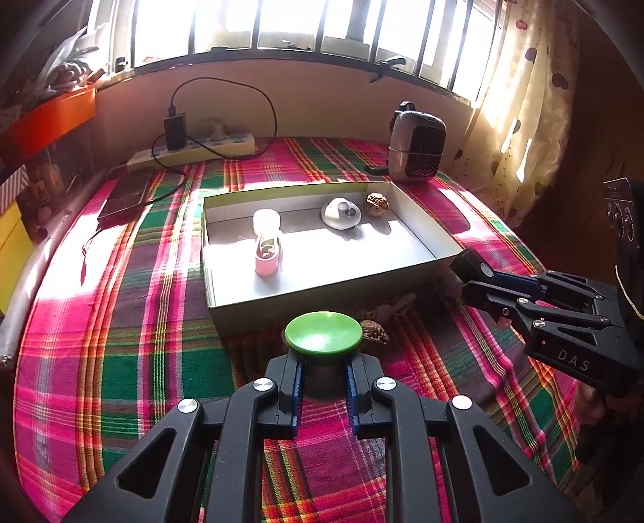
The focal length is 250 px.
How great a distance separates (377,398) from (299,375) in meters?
0.029

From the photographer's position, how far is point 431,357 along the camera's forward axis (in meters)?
0.181

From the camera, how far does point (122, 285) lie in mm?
183

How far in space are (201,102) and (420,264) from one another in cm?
53.0

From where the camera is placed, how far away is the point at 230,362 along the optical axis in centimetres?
15.8

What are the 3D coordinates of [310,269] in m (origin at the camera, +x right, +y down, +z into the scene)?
(-0.010, -0.003, 0.228)

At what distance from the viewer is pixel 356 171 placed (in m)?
0.419

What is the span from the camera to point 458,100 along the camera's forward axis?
542 mm

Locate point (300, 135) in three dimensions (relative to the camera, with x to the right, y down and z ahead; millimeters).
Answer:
(-54, -332, 533)

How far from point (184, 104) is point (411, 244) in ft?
1.721

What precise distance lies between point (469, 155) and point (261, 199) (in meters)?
0.763

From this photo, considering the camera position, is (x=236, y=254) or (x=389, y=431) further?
(x=236, y=254)

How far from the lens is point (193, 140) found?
1.225 ft

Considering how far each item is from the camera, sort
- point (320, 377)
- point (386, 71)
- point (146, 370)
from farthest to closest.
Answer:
point (386, 71) → point (146, 370) → point (320, 377)

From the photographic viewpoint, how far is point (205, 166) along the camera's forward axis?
0.366 metres

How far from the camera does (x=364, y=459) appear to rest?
0.402 feet

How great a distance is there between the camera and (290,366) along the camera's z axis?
0.088 m

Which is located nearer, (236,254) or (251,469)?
(251,469)

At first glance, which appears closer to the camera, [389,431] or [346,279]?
[389,431]

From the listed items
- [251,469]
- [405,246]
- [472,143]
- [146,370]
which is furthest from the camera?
[472,143]

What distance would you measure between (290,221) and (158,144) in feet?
1.288

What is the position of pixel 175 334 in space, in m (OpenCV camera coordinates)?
(-0.113, 0.047, 0.163)

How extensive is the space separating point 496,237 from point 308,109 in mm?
479
